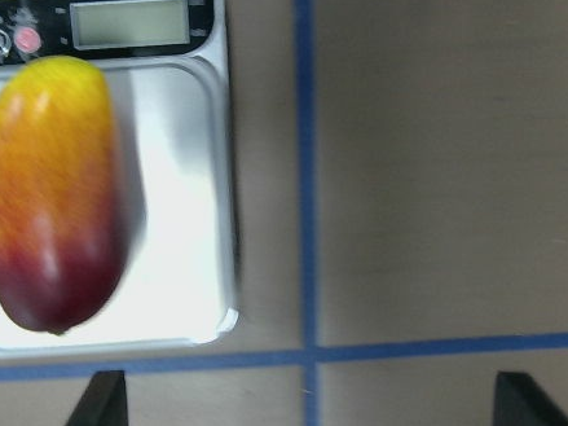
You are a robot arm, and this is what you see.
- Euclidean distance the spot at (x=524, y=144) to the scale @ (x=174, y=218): 18.9 cm
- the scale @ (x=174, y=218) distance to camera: 31.0 cm
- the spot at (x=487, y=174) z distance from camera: 32.9 cm
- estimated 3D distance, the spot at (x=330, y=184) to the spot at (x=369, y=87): 5.4 cm
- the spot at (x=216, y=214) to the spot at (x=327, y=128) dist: 7.3 cm
